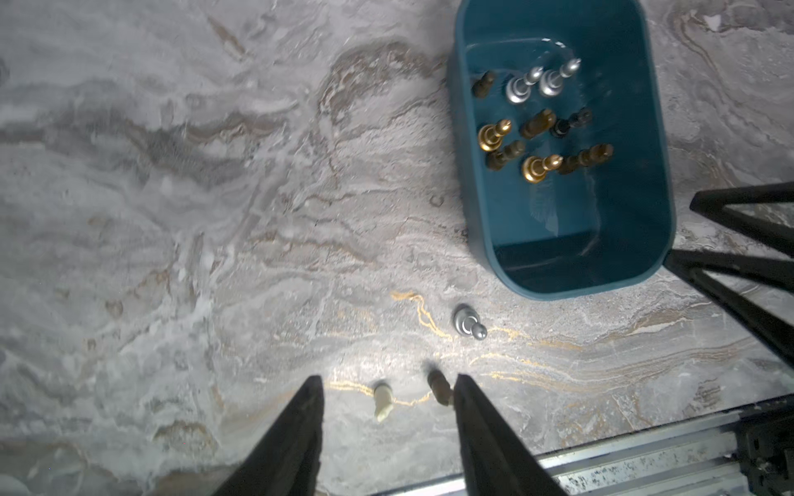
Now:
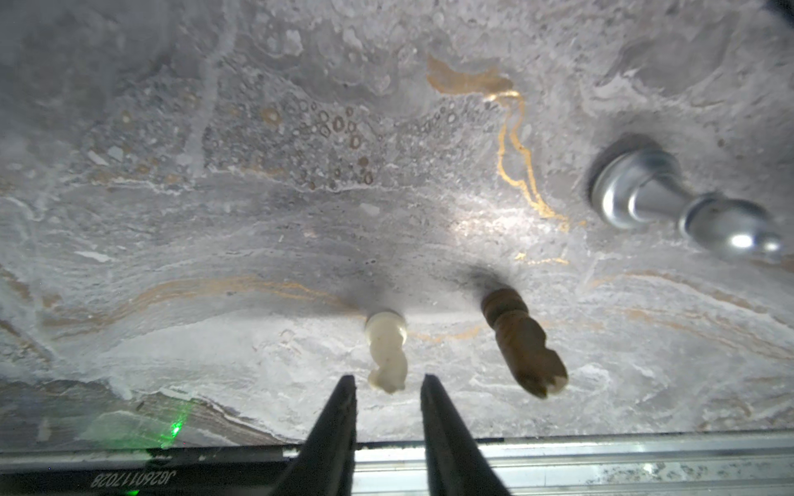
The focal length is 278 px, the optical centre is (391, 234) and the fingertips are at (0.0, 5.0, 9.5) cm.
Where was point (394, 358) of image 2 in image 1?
[386, 404]
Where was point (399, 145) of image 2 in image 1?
[384, 317]
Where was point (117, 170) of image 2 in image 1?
[282, 340]
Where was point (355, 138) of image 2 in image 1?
[369, 317]
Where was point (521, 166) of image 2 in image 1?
[427, 318]
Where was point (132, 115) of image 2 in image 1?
[293, 319]
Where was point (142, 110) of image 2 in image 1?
[297, 317]
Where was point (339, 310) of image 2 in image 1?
[365, 393]
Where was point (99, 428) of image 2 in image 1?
out of view
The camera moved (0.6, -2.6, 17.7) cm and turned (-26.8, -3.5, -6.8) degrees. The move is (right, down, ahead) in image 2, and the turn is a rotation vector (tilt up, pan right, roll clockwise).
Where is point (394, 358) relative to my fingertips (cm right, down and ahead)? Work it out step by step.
Match in image 1: (386, 404)
Lens distortion: small, but non-square pixels can throw off triangulation
Estimated depth: about 9.9 cm
Right of the camera: about 0.1 cm
Down from the camera: about 4.1 cm
Offset = (right, down, depth) - fingertips = (0.1, 4.1, 9.9) - (0.0, 5.0, 9.5) = (0.1, -0.9, 0.4) cm
Would closing now pinch that exact spot? maybe
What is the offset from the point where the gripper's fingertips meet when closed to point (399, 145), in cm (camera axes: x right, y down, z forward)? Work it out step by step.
Match in image 1: (384, 317)
Lens distortion: small, but non-square pixels can throw off triangulation
Estimated depth: about 9.1 cm
Right of the camera: about 0.3 cm
Down from the camera: about -2.7 cm
Offset = (right, down, depth) - fingertips = (0.3, -2.7, 9.1) - (0.0, 5.0, 9.5) = (0.3, -7.7, -0.4) cm
Would closing now pinch that exact spot? no
